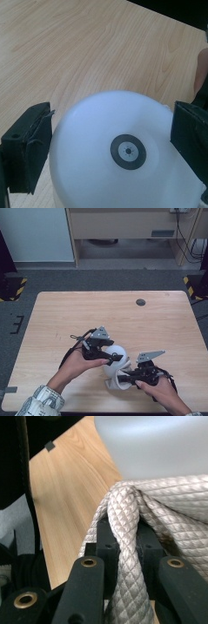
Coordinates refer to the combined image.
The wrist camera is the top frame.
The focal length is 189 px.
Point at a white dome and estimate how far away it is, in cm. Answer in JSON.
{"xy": [116, 152], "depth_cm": 9.8}
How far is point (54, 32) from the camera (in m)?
0.329
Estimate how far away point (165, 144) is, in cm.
9.0
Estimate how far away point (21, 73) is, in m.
0.269
